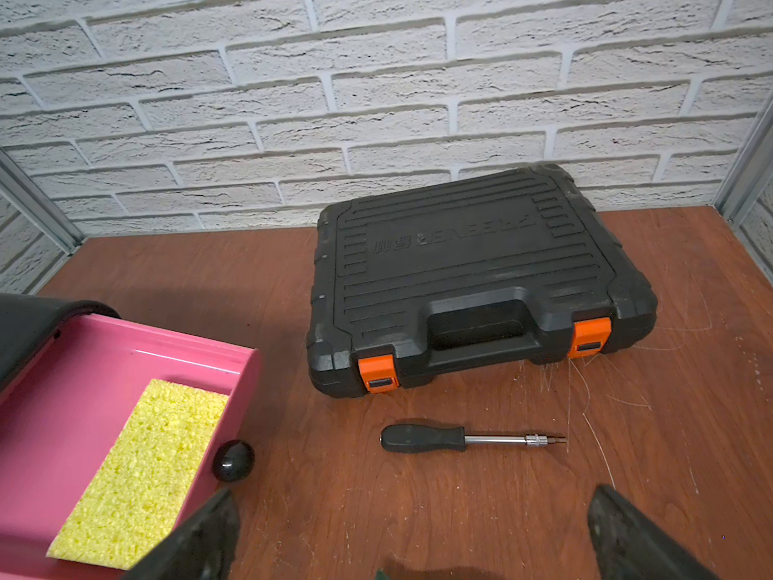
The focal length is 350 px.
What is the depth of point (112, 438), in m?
0.282
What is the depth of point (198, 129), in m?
0.550
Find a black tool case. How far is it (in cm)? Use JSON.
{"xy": [472, 272], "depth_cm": 39.8}
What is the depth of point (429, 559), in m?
0.308
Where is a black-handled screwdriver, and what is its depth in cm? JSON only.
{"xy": [403, 438], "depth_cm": 35.4}
